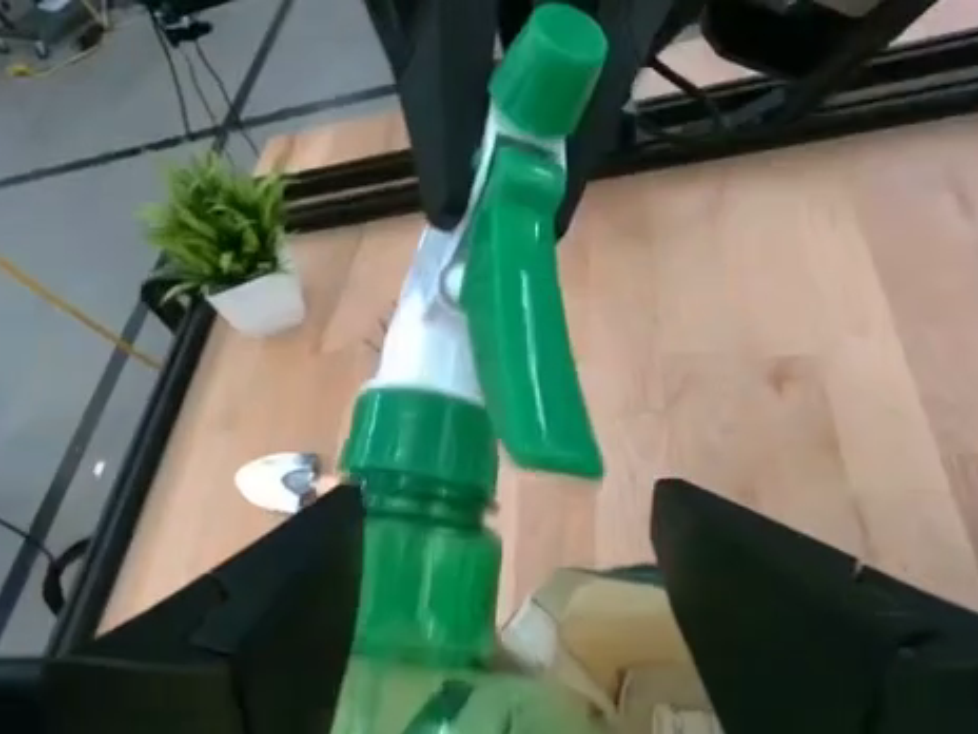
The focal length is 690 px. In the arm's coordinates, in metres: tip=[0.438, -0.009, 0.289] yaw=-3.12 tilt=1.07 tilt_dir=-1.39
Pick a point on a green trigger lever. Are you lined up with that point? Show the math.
Green trigger lever: pixel (523, 336)
Spot straight below the gripper: (502, 505)
Error right in the picture ≈ 0.010 m
Error up in the picture ≈ 0.004 m
Picture right, in the arm's axes = (cos(yaw), sin(yaw)) = (cos(-3.12), sin(-3.12)) = (-1.000, -0.022)
Picture up, in the arm's axes = (-sin(yaw), cos(yaw)) = (0.022, -1.000)
Move = error right × picture right + error up × picture up = 0.010 × (-1.000, -0.022) + 0.004 × (0.022, -1.000) = (-0.010, -0.004) m
Goal = tip + move = (0.438, -0.009) + (-0.010, -0.004) = (0.428, -0.013) m
Length of the move = √((-0.010)² + (-0.004)²) = 0.011 m
Lined up (within 0.02 m)? 0.011 < 0.02, so yes
